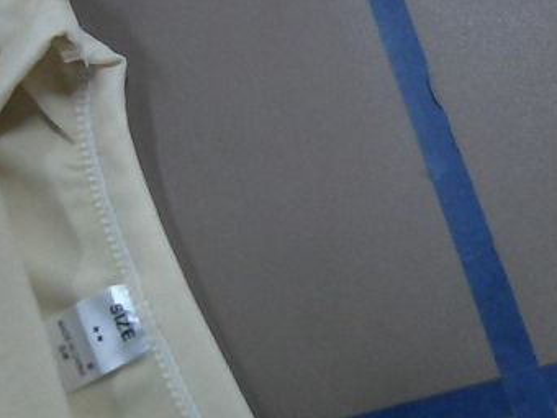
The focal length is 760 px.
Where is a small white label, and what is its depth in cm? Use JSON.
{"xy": [95, 336], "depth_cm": 20.5}
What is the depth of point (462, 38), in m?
0.217
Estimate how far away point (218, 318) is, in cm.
20.3
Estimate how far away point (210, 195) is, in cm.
21.3
